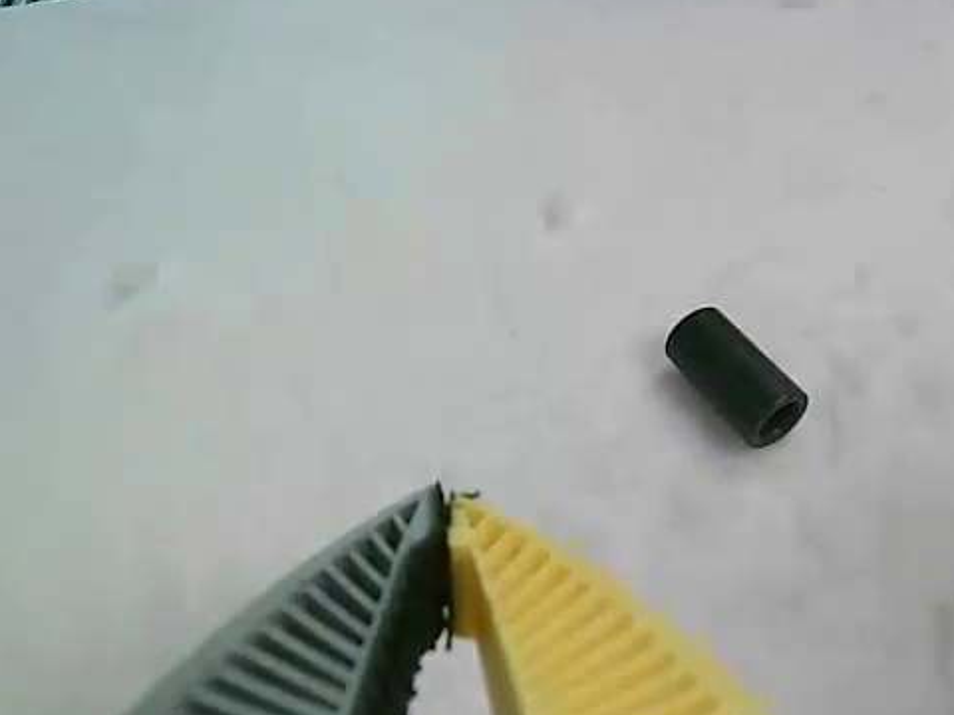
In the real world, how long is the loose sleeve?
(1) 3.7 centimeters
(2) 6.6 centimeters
1
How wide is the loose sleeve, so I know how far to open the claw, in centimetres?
1.8 centimeters
